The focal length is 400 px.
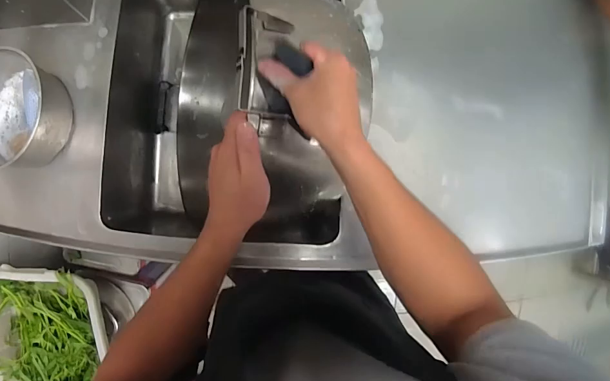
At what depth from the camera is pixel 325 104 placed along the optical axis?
35.7 centimetres

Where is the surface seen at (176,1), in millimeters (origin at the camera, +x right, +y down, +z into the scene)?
(-281, -416, 777)

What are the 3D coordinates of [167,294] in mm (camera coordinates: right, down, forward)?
(-131, 107, 368)

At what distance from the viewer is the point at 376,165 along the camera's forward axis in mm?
363

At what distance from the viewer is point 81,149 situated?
0.536 m

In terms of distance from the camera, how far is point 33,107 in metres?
0.432

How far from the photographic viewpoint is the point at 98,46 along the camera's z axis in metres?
0.538

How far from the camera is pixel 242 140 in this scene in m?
0.382

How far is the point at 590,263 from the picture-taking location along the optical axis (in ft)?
4.457

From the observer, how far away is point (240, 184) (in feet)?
1.252

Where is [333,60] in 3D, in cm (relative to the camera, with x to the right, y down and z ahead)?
(2.9, -12.3, 36.7)

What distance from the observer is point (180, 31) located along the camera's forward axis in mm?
822
